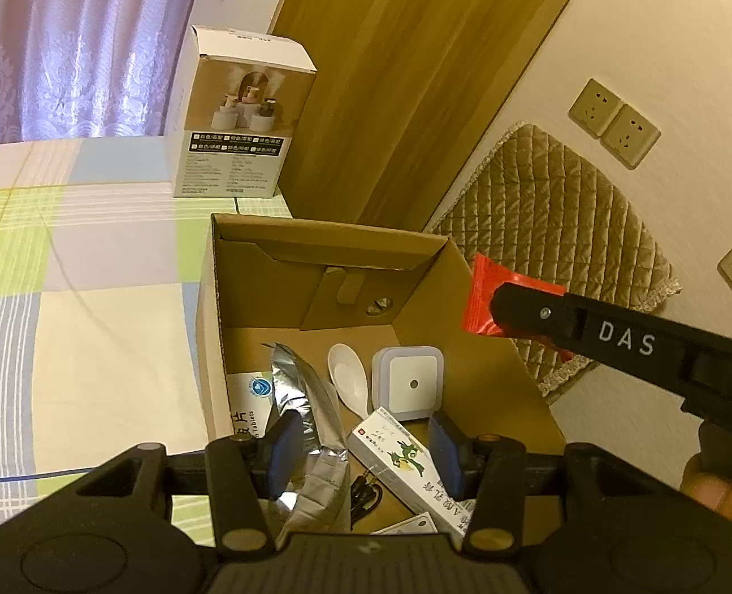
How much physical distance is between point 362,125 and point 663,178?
1.702 feet

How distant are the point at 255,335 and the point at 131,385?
0.124 metres

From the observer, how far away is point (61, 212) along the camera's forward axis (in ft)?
1.238

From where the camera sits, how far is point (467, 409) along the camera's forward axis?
0.354 m

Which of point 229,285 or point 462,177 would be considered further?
point 462,177

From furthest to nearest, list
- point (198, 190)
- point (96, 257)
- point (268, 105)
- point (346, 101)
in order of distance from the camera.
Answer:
point (346, 101) → point (198, 190) → point (268, 105) → point (96, 257)

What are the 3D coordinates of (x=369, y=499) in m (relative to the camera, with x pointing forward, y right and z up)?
(0.307, 0.003, -0.159)

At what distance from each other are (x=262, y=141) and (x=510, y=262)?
1.589 feet

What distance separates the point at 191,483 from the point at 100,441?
244 millimetres

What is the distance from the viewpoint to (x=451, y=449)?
103 mm

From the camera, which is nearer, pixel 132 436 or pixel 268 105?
pixel 132 436

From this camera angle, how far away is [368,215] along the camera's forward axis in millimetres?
893

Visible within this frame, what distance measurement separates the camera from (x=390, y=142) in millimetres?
753

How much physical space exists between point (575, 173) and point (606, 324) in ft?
2.033

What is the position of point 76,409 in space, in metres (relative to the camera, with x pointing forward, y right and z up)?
(0.267, -0.227, -0.085)

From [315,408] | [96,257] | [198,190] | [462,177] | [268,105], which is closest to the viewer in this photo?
[315,408]

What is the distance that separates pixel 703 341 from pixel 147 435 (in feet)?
1.110

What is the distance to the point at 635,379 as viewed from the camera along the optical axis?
61.5 centimetres

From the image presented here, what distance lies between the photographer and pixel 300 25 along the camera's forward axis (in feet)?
1.639

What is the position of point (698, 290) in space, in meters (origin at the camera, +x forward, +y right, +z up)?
(0.513, 0.520, 0.018)

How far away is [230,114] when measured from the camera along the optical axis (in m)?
0.412

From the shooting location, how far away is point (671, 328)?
0.322 feet

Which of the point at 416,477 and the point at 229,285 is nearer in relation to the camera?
the point at 416,477
